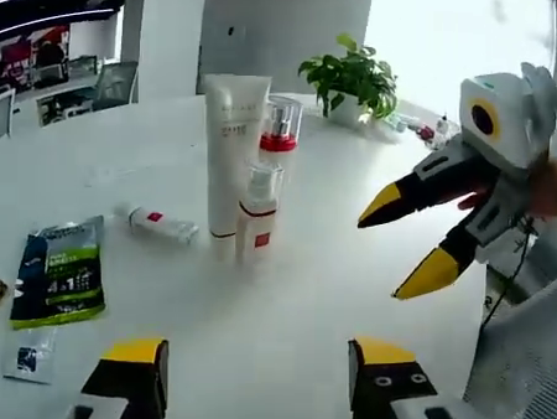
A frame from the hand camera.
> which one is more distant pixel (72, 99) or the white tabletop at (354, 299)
pixel (72, 99)
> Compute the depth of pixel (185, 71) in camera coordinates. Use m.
2.50
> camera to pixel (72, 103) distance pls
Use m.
1.71
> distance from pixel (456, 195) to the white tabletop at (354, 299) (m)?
0.15
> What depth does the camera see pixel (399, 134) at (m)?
1.09
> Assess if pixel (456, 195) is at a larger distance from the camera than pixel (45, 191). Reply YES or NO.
NO
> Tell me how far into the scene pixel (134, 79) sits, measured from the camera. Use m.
1.58
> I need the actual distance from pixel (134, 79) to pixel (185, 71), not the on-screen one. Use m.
1.09
